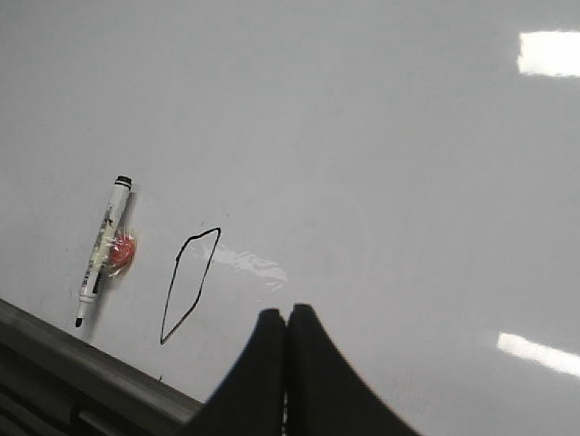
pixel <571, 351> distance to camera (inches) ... 11
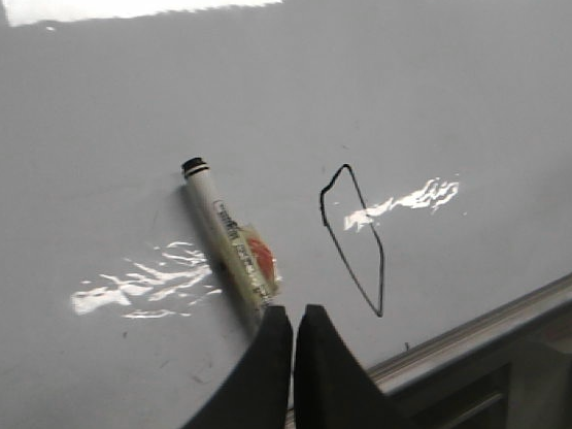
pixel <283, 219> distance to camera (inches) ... 13
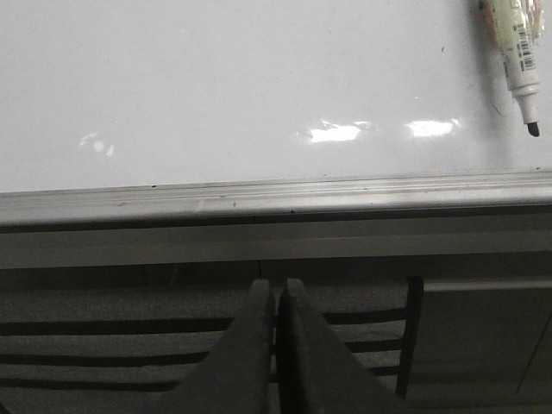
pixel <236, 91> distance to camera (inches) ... 10
